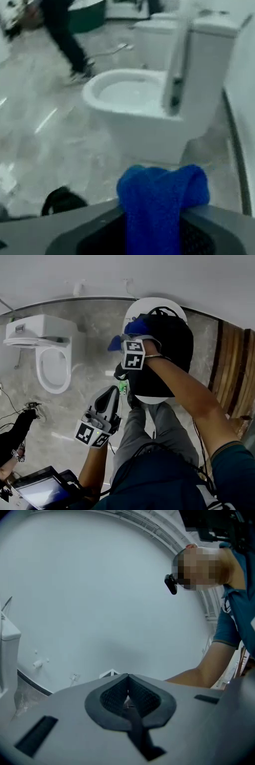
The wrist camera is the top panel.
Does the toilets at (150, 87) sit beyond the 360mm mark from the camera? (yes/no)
yes
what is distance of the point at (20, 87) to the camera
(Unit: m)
about 1.546m
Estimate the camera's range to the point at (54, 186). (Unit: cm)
about 84.0cm
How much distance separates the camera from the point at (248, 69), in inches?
about 29.8in
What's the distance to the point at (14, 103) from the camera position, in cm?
about 137.3cm
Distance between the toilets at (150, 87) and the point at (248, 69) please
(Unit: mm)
about 620mm
